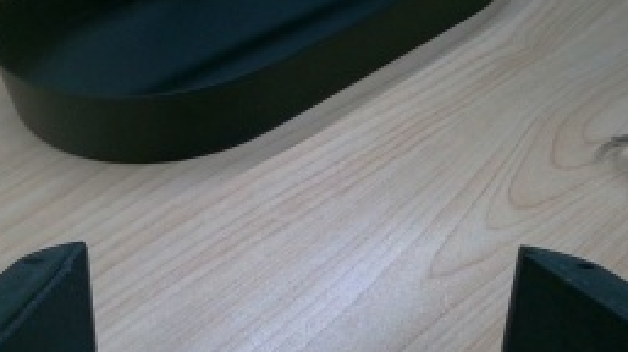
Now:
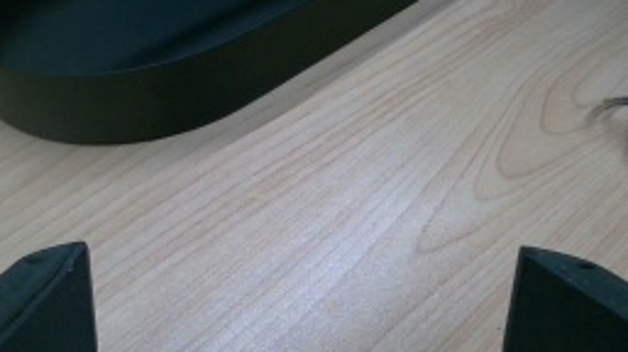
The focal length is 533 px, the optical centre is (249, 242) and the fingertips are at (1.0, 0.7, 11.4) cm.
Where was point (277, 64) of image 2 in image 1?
[300, 93]
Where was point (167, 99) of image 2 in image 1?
[193, 122]
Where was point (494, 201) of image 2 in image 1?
[505, 230]
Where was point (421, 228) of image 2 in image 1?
[434, 253]
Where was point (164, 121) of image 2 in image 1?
[191, 143]
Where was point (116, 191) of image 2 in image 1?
[143, 208]
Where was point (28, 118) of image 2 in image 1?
[61, 136]
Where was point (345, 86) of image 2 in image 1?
[365, 116]
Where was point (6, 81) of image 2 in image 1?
[41, 100]
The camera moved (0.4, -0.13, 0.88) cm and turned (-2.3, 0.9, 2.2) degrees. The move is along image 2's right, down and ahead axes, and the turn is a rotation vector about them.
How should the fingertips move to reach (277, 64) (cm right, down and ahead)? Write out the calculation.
Same point in image 1: (300, 93)
Lens distortion: small
Without the rotation = (300, 93) rotated by (2.3, -0.9, -2.2) degrees = (286, 68)
Parallax in x = 286 - 277 = 9 px, too small to triangulate
Estimated depth ~ 20.9 cm
Right of the camera = (x - centre x) * depth / focal length = (277 - 249) * 20.9 / 533 = 1.1 cm
Down from the camera = (y - centre y) * depth / focal length = (64 - 242) * 20.9 / 533 = -7.0 cm
Offset = (right, down, depth) - fingertips = (1.1, -7.0, 20.9) - (1.0, 0.7, 11.4) = (0.1, -7.7, 9.5) cm
Would the fingertips close on that exact spot? no
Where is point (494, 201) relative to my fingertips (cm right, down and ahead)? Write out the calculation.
Same point in image 1: (505, 230)
Lens distortion: small
Without the rotation = (505, 230) rotated by (2.3, -0.9, -2.2) degrees = (494, 199)
Parallax in y = 199 - 201 = -2 px, too small to triangulate
Estimated depth ~ 17.1 cm
Right of the camera = (x - centre x) * depth / focal length = (494 - 249) * 17.1 / 533 = 7.9 cm
Down from the camera = (y - centre y) * depth / focal length = (201 - 242) * 17.1 / 533 = -1.3 cm
Offset = (right, down, depth) - fingertips = (7.9, -1.3, 17.1) - (1.0, 0.7, 11.4) = (6.9, -2.0, 5.7) cm
Would the fingertips close on that exact spot? no
